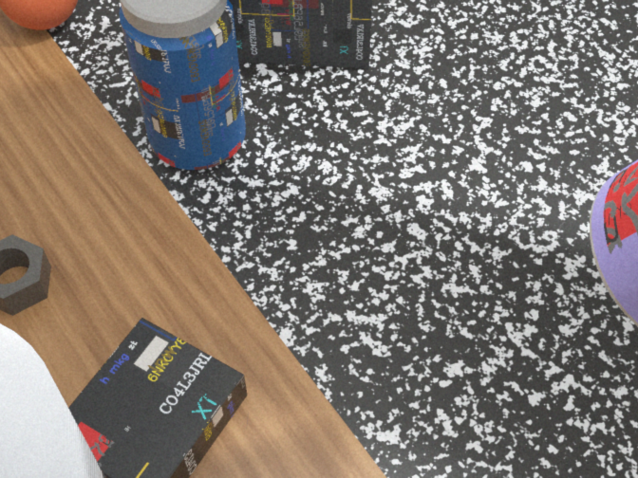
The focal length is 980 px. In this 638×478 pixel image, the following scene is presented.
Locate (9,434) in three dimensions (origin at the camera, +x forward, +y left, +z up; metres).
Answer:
(0.278, 0.087, -0.055)

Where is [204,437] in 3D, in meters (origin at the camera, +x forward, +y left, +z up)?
(0.520, 0.060, -0.105)

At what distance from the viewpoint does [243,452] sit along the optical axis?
1.757ft

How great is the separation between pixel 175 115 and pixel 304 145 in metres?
0.100

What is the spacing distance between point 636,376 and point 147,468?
0.912 ft

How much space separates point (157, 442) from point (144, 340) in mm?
61

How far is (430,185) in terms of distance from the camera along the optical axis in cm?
63.8

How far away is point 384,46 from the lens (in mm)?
707

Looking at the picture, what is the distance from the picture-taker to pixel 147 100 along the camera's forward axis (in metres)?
0.595

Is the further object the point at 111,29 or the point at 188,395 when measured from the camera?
the point at 111,29

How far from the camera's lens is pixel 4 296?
1.864 feet

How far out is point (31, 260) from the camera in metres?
0.581

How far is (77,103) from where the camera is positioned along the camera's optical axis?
2.218 ft

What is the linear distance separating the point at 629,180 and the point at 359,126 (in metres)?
0.422

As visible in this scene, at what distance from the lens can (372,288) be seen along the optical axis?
595 millimetres

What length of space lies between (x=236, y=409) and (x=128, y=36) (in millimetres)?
218

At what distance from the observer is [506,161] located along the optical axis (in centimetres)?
64.8

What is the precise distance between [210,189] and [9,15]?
0.647 ft

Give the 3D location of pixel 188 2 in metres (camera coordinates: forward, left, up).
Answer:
(0.541, 0.071, 0.130)
